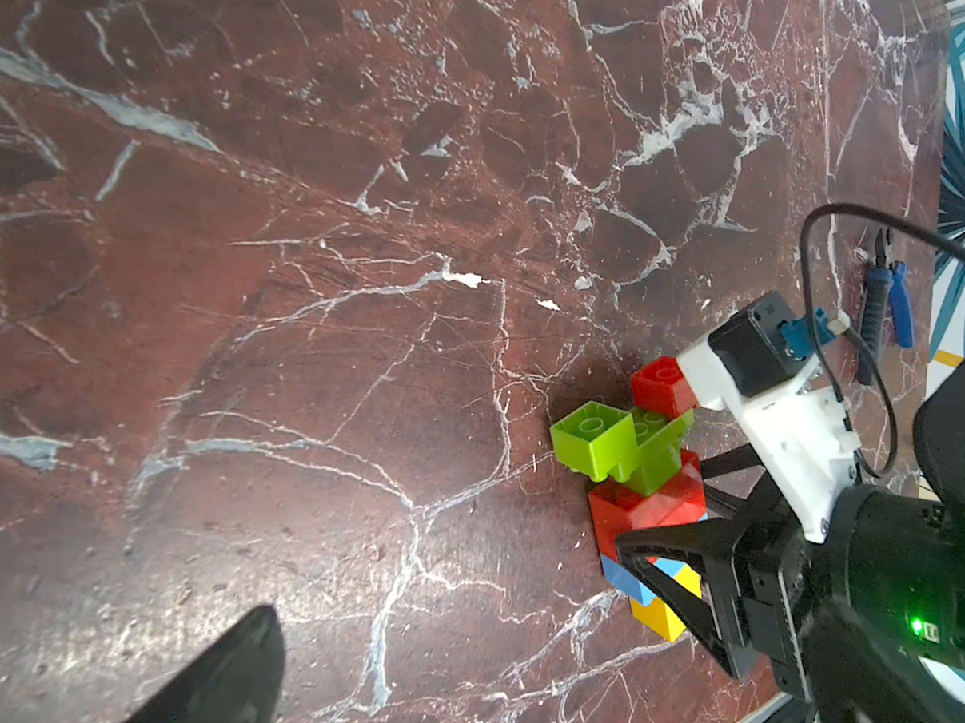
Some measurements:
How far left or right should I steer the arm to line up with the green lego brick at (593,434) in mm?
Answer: 23 to the right
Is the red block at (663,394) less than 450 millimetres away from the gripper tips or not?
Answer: yes
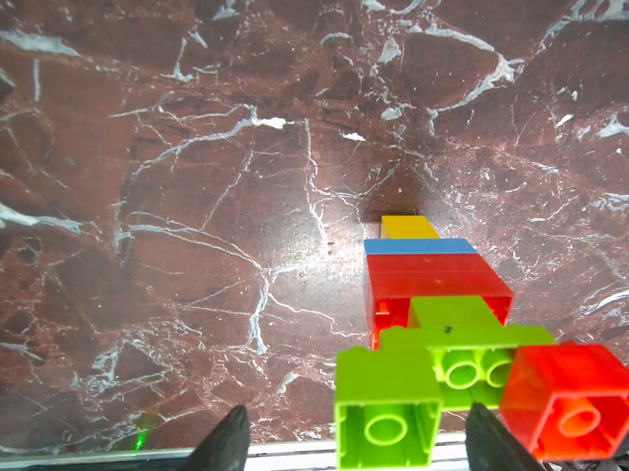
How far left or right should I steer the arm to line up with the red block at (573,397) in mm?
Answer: 65 to the right
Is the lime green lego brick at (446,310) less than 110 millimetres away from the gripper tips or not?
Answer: yes
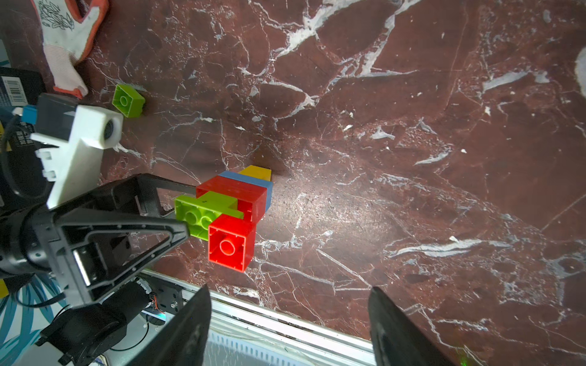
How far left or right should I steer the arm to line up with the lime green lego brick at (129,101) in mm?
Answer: 237 to the left
